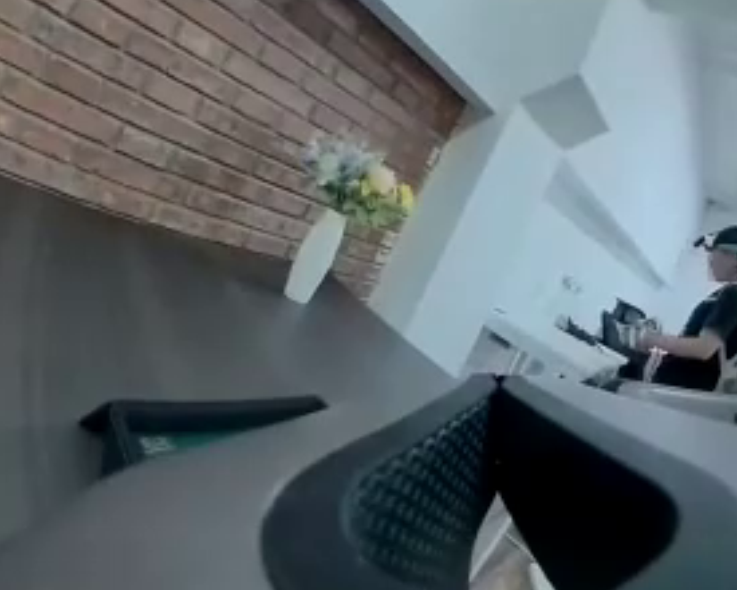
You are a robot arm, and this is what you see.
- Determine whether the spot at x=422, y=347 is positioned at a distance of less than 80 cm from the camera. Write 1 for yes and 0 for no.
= 0
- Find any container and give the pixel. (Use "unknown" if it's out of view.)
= x=199, y=425
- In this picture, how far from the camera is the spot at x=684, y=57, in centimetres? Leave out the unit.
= 173.1
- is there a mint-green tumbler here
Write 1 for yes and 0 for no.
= 0
